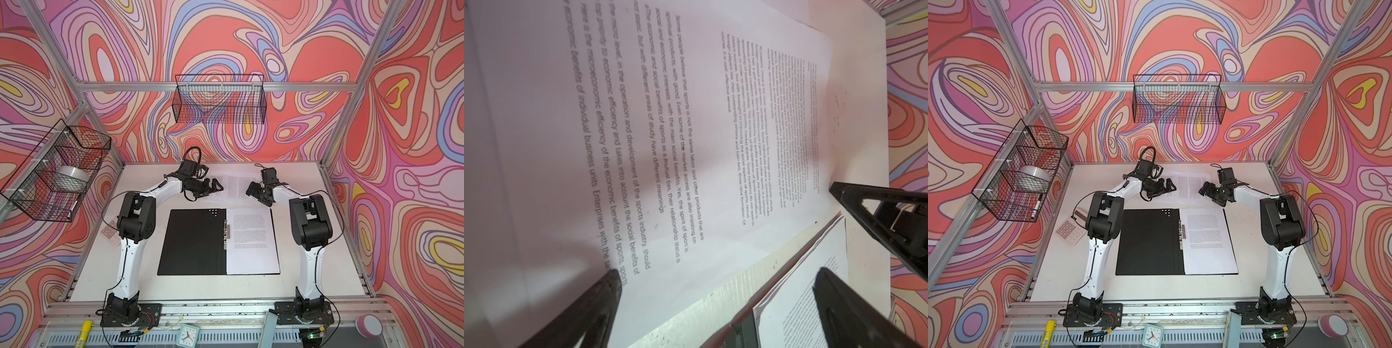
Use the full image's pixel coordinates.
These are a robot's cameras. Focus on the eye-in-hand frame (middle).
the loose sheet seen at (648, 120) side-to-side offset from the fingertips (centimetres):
left by 3.9
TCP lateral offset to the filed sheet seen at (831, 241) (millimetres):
right by 165
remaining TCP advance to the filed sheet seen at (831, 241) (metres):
0.142
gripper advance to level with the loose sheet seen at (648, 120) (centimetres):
5.5
